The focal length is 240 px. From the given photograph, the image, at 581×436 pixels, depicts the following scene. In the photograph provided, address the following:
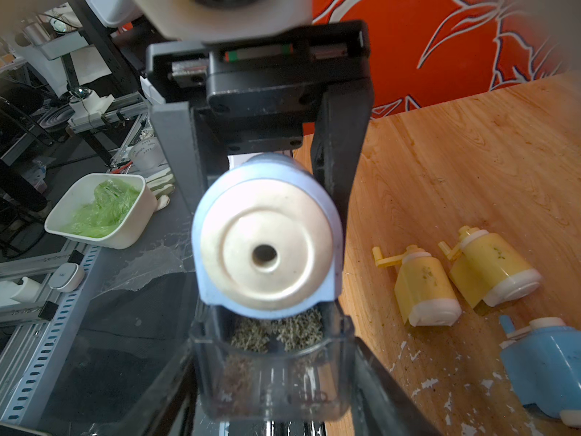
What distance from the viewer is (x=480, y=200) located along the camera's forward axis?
1.413ft

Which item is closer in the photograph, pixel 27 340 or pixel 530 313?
pixel 530 313

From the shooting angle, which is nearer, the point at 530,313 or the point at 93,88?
the point at 530,313

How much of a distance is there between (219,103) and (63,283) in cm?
57.9

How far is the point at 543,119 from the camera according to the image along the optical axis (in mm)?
509

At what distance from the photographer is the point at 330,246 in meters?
0.083

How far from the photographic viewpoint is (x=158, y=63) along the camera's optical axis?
10.2 centimetres

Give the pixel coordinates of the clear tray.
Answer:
(273, 373)

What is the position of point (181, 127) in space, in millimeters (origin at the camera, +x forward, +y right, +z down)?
(102, -47, -37)

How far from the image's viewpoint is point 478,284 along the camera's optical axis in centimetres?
31.2

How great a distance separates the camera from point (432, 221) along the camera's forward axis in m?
0.425

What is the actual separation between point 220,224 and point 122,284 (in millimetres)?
510

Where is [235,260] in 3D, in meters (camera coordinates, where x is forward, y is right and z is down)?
(0.080, -0.019, 0.013)

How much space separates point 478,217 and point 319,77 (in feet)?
1.417

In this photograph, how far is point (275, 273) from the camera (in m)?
0.081

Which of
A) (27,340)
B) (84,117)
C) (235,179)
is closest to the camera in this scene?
(235,179)

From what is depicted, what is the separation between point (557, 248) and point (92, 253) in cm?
84.2

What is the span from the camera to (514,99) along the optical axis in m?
0.557
